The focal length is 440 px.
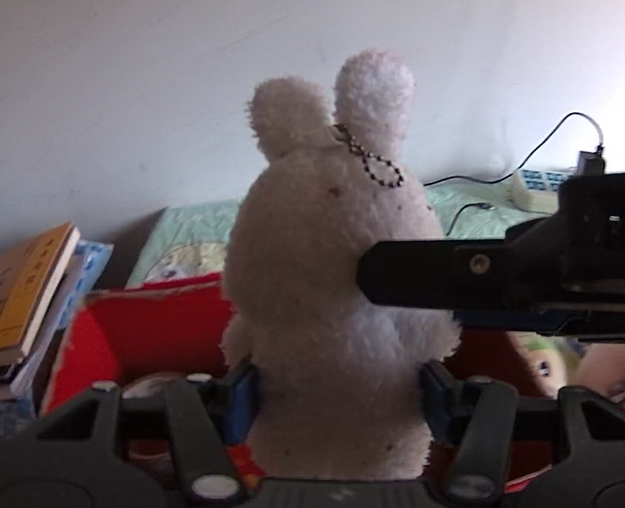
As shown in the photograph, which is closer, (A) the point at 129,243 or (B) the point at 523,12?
(B) the point at 523,12

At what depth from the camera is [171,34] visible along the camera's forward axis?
538 millimetres

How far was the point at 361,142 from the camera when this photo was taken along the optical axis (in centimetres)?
11.2

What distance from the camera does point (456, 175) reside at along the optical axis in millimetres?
687

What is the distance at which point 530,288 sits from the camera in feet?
0.273

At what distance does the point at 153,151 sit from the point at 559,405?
65.6 cm

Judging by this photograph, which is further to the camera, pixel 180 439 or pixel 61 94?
pixel 61 94

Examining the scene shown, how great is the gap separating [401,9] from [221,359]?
1.681 feet

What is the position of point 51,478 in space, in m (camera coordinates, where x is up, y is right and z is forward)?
(-0.037, -0.045, 0.057)

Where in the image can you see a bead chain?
(379, 165)

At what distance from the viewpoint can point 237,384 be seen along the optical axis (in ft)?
0.360

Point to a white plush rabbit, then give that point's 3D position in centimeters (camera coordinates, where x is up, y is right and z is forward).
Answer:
(332, 274), at (-0.5, 0.5, 11.4)

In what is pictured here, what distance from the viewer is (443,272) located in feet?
0.328

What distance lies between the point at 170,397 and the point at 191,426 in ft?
0.047

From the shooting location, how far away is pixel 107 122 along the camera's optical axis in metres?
0.599

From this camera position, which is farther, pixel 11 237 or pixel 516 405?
pixel 11 237

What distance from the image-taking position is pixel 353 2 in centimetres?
53.0

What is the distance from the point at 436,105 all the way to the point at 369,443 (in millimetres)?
599

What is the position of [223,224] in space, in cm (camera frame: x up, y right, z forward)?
(4.3, -13.0, 62.6)
